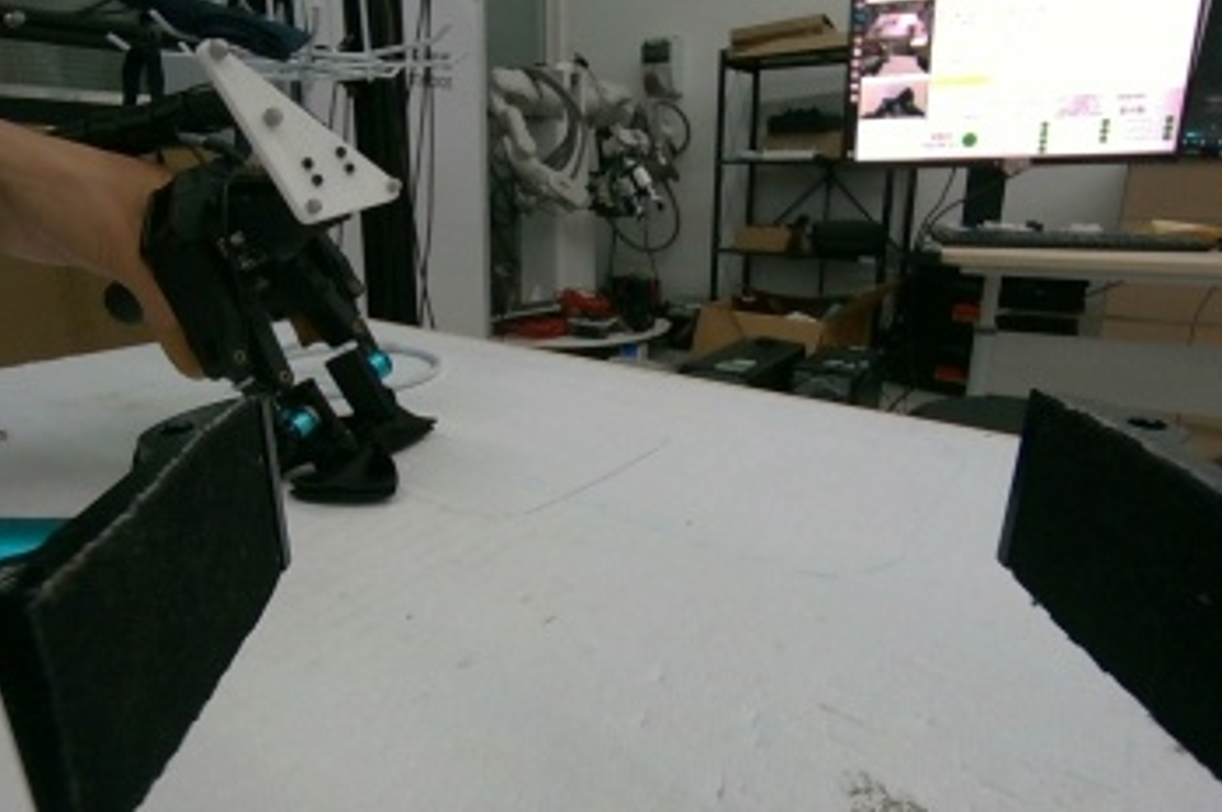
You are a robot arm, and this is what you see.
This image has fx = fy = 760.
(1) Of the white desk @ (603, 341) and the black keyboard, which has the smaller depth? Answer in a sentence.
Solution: It looks like the black keyboard is nearer.
